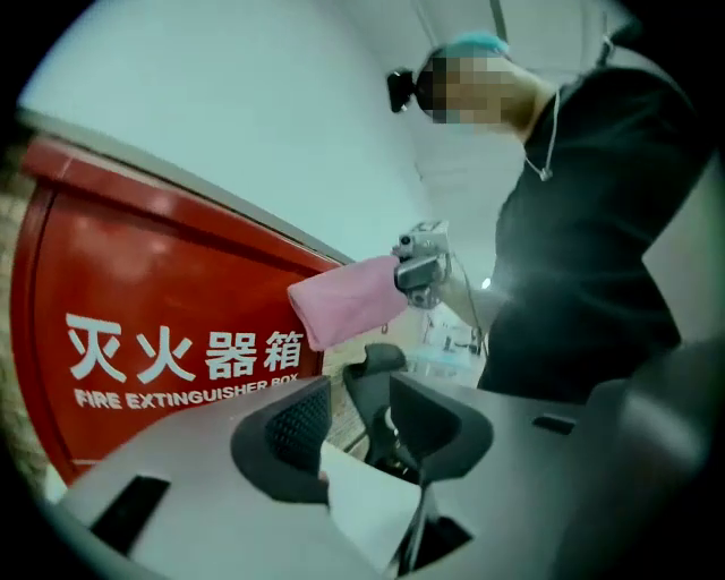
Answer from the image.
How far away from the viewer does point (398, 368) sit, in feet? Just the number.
3.3
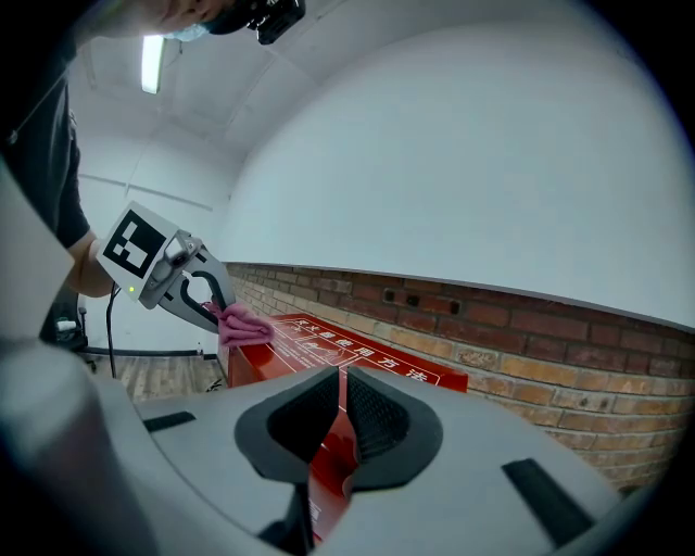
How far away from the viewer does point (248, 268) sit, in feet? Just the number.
4.5
